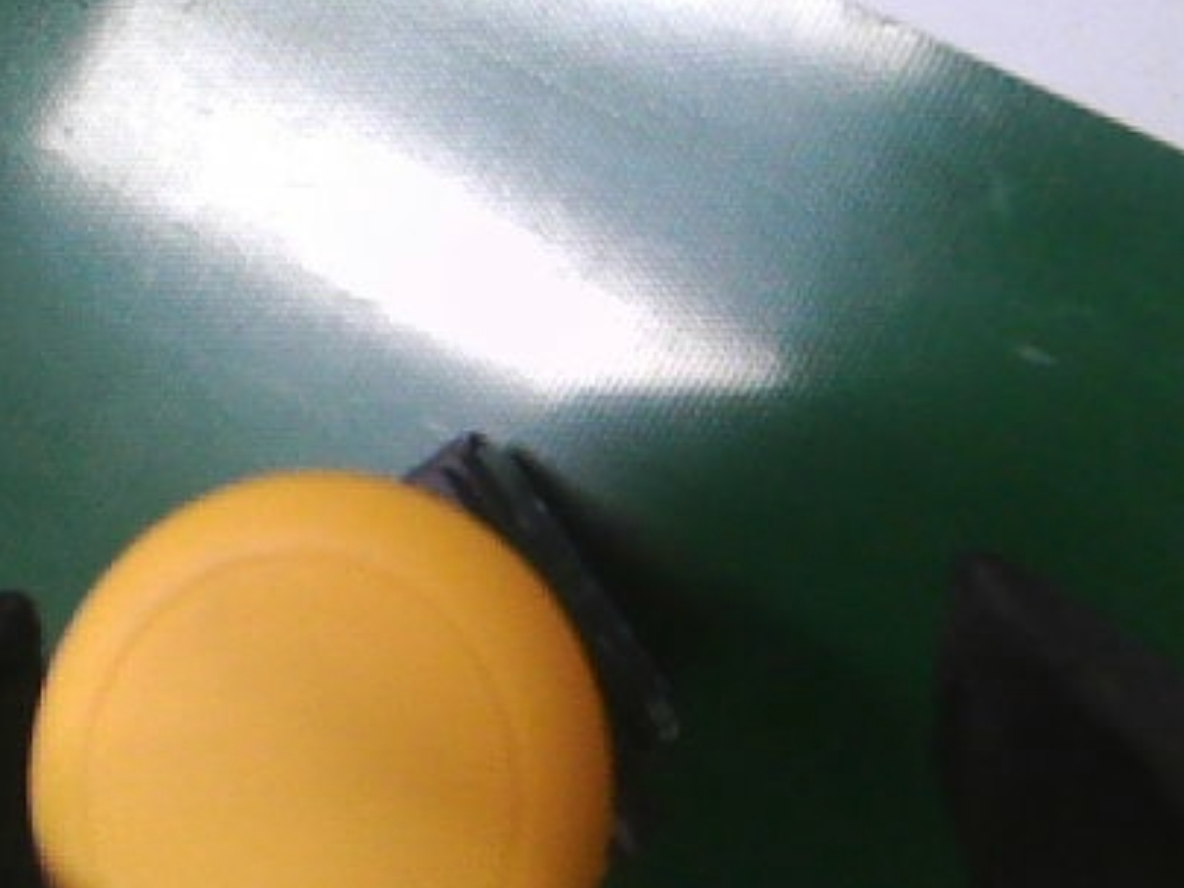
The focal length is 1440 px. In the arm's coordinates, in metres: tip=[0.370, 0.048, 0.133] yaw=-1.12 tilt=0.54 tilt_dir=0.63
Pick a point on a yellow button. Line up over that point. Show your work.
Yellow button: pixel (320, 754)
Where the gripper would land: (514, 691)
Offset right in the picture: about -0.008 m
Offset up in the picture: about -0.001 m
Picture right, in the arm's axes = (cos(yaw), sin(yaw)) = (cos(-1.12), sin(-1.12)) = (0.436, -0.900)
Picture up, in the arm's axes = (-sin(yaw), cos(yaw)) = (0.900, 0.436)
Move = offset right * picture right + offset up * picture up = -0.008 * (0.436, -0.900) + (-0.001) * (0.900, 0.436) = (-0.004, 0.007) m
Goal = tip + move = (0.370, 0.048) + (-0.004, 0.007) = (0.366, 0.055) m
Distance to move = sqrt((-0.004)^2 + 0.007^2) = 0.008 m
Already lined up (within 0.02 m)? 0.008 < 0.02, so yes
